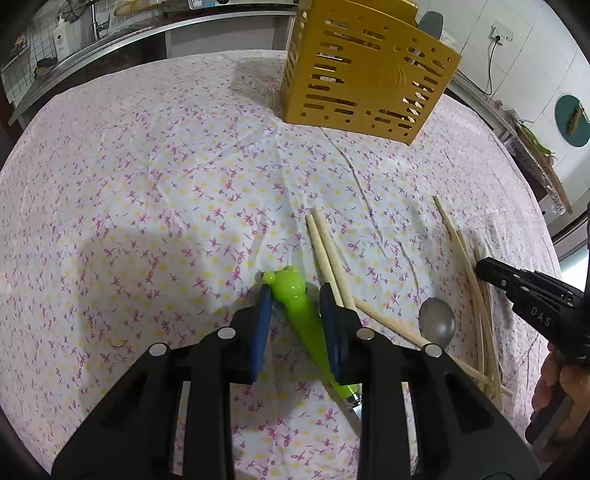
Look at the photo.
the depth at the surface at 352,379, in centimeters? A rough figure will do. Leave out the unit.
6

So how much further back is the surface at 284,49 than the surface at 256,323, then, in centimeters? A rough figure will do. Leave out the unit.
78

Tell me the distance from the viewpoint to the surface at 239,213. Use centimeters. A rough figure will do. Leave out the unit.
14

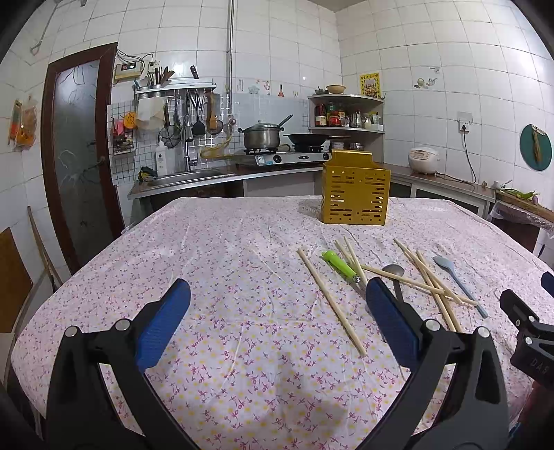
the depth at the surface at 415,106, in centimeters? A rough figure will do. Leave out the unit.
140

Tell me the distance from the viewpoint to the surface at 186,135. Use centimeters. A rough figure will do. Leave out the unit.
108

